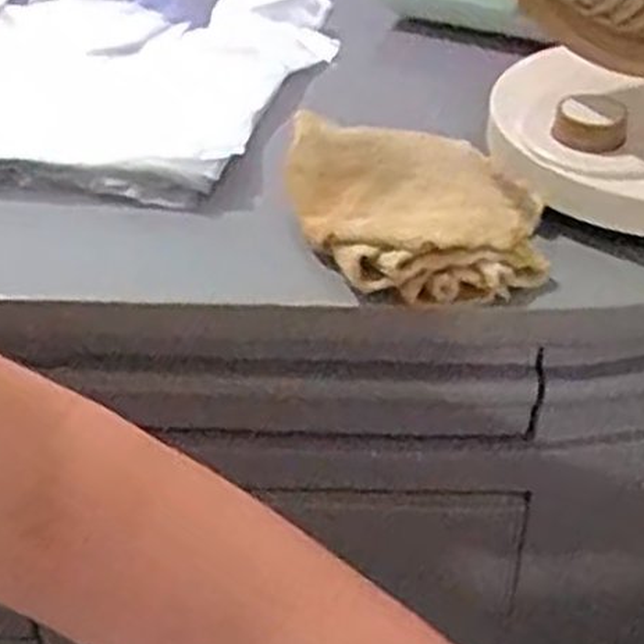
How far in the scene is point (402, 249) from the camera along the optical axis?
500 mm

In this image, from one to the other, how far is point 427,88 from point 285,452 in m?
0.326

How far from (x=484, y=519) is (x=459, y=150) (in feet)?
0.691

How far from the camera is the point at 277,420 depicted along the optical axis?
1.909ft

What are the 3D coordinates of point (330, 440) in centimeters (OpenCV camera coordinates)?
(0.5, 6.6, 58.4)

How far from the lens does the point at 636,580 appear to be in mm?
657

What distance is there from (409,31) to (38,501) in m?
0.507

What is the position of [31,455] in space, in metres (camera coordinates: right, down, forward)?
(-0.108, 0.050, 0.395)

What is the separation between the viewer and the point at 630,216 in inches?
21.15

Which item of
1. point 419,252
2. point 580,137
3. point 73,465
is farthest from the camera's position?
point 580,137

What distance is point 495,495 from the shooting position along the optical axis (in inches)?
23.43

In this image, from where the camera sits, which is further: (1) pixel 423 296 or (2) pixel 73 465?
(1) pixel 423 296

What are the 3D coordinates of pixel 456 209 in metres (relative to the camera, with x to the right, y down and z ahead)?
(0.068, -0.056, 0.525)

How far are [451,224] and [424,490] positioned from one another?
165 millimetres

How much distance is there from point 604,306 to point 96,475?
0.261 metres

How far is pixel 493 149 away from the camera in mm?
576

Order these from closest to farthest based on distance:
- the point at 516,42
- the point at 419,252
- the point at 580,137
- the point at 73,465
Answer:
the point at 73,465 → the point at 419,252 → the point at 580,137 → the point at 516,42

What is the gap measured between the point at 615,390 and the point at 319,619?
232 millimetres

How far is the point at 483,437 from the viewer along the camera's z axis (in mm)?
573

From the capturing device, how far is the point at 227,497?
416 mm

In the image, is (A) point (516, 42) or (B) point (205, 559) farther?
(A) point (516, 42)

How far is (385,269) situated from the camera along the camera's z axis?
50.5 cm

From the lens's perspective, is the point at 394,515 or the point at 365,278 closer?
the point at 365,278
